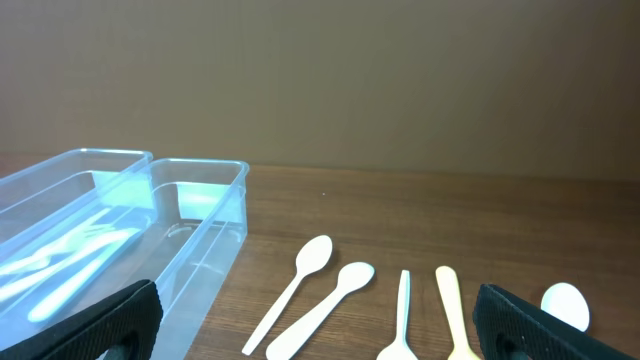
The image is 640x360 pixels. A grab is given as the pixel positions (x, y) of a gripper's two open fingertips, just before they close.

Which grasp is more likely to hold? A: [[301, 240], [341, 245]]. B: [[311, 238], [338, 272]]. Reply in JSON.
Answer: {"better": "B", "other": "slips"}

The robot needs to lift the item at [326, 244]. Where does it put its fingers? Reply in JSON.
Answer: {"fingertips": [[291, 254], [338, 262]]}

